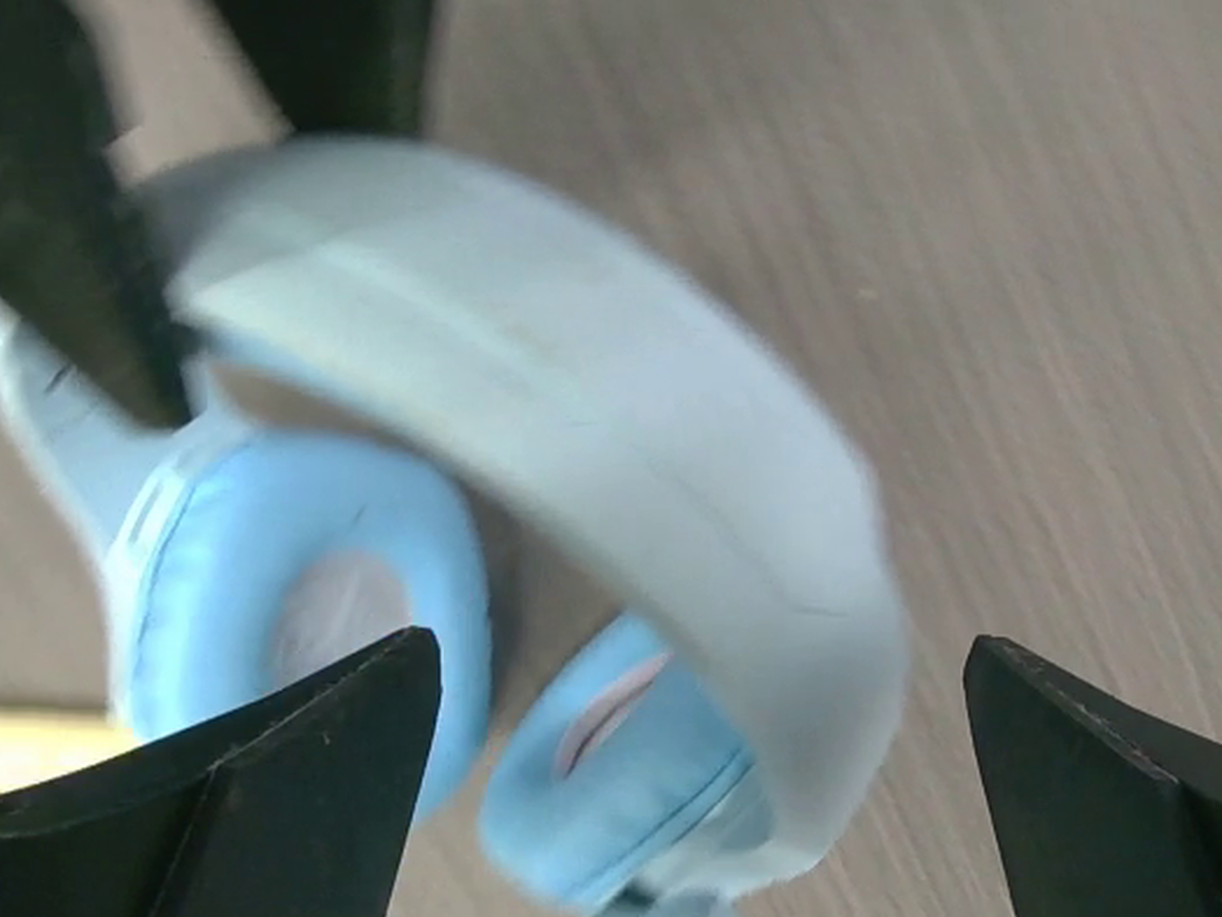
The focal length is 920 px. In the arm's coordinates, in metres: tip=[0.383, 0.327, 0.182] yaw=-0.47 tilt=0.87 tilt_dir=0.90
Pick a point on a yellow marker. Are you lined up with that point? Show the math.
Yellow marker: pixel (15, 745)
Spot straight below the gripper: (697, 650)
Error right in the picture ~ -0.167 m
Error up in the picture ~ -0.045 m
Picture right, in the arm's axes = (cos(yaw), sin(yaw)) = (cos(-0.47), sin(-0.47)) = (0.892, -0.453)
Picture up, in the arm's axes = (-sin(yaw), cos(yaw)) = (0.453, 0.892)
Move = error right * picture right + error up * picture up = -0.167 * (0.892, -0.453) + (-0.045) * (0.453, 0.892) = (-0.169, 0.036) m
Target = tip + move = (0.383, 0.327) + (-0.169, 0.036) = (0.214, 0.363) m
Length of the move = sqrt((-0.169)**2 + 0.036**2) = 0.173 m
Lined up (within 0.02 m)? 0.173 >= 0.02, so no
